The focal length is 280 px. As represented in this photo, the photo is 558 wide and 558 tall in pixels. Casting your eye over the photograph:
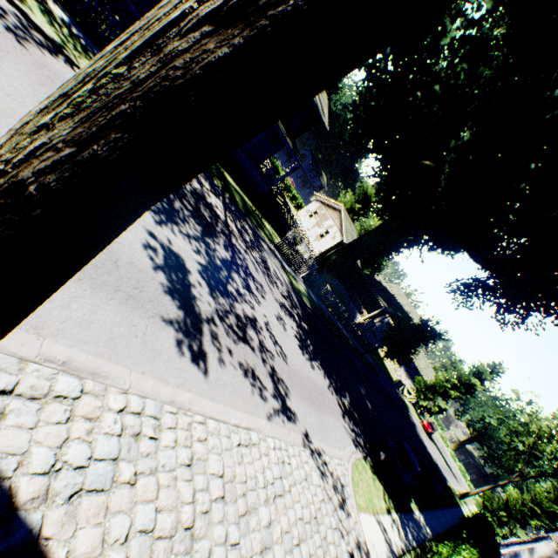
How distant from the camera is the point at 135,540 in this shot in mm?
3439

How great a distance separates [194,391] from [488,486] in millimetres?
46569

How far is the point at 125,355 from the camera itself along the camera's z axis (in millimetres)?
4711

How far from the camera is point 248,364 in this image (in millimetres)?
8117

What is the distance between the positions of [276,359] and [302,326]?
541 cm

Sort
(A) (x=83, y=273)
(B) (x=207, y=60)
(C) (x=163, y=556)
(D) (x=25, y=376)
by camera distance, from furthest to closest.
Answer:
(A) (x=83, y=273) → (C) (x=163, y=556) → (D) (x=25, y=376) → (B) (x=207, y=60)

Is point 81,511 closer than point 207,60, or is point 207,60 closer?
point 207,60

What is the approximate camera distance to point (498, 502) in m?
46.2

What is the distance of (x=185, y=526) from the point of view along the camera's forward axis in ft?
13.3

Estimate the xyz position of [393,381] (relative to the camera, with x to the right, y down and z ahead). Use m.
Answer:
(16.64, 14.87, 40.50)

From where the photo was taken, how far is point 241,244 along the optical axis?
13281 mm

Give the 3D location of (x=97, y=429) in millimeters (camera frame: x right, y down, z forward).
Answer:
(-2431, 2011, 3730)

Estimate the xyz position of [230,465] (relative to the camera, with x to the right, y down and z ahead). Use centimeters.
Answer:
(-94, 361, 541)

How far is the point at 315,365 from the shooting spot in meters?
13.4

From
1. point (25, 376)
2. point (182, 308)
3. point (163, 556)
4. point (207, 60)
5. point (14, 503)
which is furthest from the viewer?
point (182, 308)

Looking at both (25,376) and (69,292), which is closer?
(25,376)

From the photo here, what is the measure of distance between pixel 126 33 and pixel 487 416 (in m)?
91.2

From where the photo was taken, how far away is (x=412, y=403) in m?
49.4

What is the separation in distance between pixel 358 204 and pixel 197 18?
1920 inches

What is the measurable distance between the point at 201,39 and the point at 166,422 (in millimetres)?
5183

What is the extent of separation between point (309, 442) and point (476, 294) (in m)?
26.4

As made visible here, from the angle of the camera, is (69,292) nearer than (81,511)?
No

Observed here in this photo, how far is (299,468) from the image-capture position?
7.47 meters
